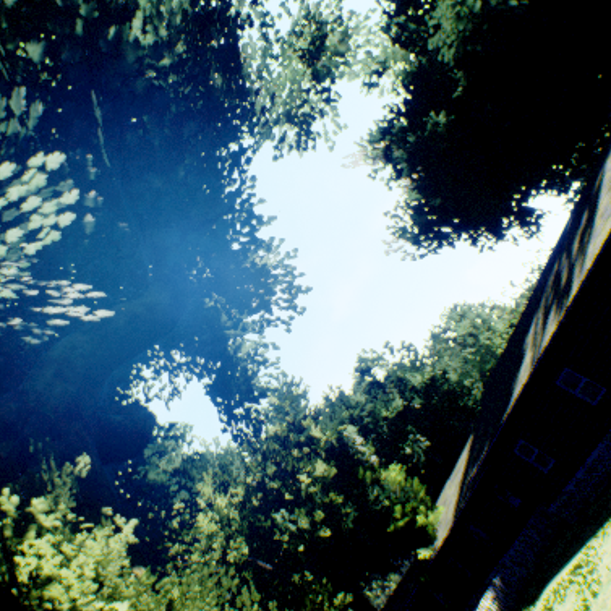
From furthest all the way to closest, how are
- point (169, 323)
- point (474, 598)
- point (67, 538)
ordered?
point (474, 598) > point (169, 323) > point (67, 538)

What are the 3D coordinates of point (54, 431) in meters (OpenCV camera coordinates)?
(-6.44, 3.21, 12.67)

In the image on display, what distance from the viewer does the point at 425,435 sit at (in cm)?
6020

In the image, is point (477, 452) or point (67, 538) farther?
point (477, 452)

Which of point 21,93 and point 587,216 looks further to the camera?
point 587,216

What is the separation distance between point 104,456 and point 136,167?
35.0 ft

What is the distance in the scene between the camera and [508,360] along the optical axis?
28704mm

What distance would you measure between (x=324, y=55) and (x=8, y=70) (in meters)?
13.4

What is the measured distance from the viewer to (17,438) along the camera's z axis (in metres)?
12.6

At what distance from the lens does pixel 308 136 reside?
23839 millimetres

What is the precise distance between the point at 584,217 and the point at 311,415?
33050mm

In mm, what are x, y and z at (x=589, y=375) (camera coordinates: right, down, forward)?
(11281, 2724, 23038)

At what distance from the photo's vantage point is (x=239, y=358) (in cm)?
2794

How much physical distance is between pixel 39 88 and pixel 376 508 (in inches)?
1454

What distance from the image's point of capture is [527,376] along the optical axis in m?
23.3

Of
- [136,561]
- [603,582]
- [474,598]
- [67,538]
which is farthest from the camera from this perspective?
[474,598]

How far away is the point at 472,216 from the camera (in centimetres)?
3300

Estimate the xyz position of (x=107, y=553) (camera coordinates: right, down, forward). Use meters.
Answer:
(-2.83, 3.49, 7.23)

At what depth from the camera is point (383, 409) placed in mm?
52403

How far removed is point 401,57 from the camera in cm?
4103

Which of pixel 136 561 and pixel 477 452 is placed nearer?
pixel 136 561

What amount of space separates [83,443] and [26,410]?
1.82 m

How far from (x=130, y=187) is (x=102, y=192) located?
0.89m
